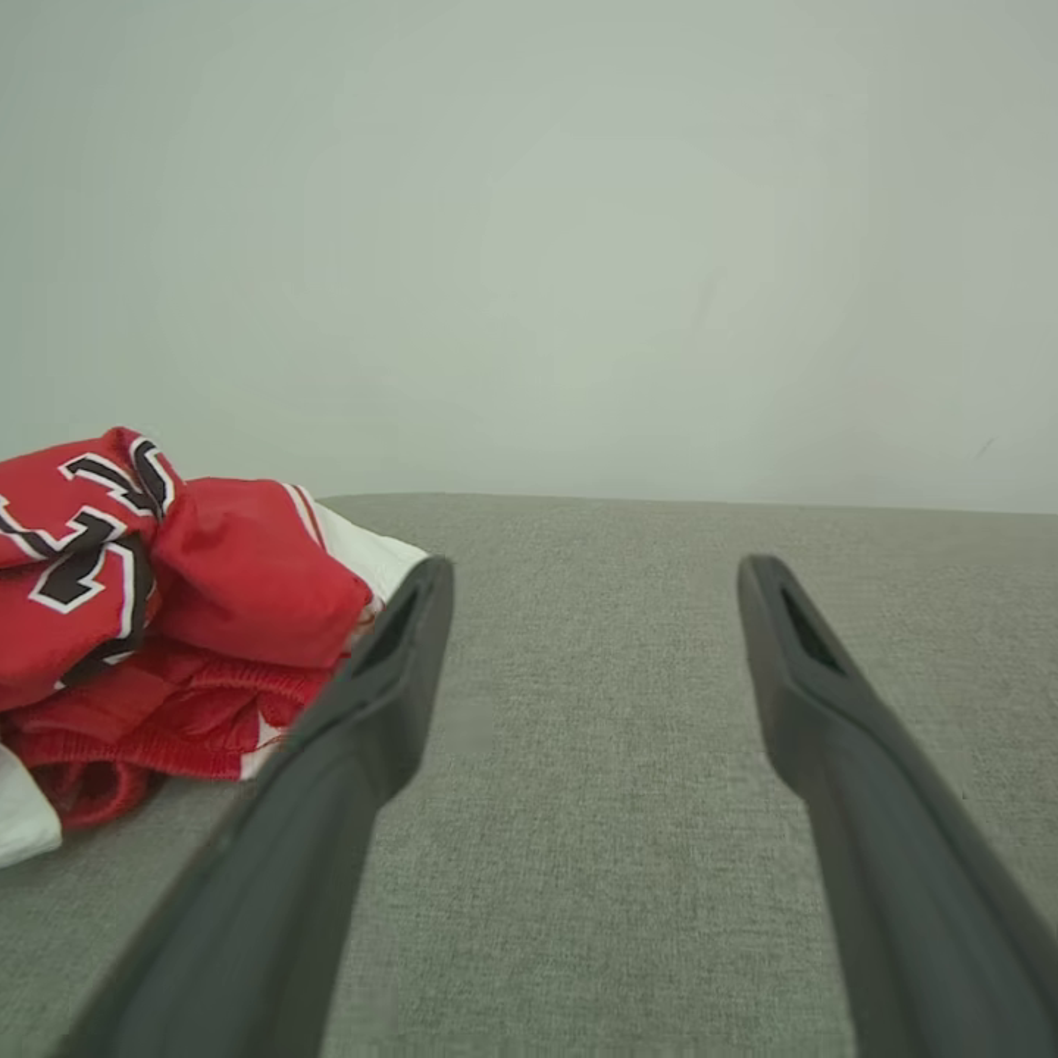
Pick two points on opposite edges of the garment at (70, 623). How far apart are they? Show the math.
Real size ≈ 12.1 cm
Opposite edges: (11, 460), (136, 801)
Apparent size = √((136 - 11)² + (801 - 460)²) = 363 px
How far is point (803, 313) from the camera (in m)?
0.575
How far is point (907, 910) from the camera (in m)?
0.060
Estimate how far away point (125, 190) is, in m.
0.581
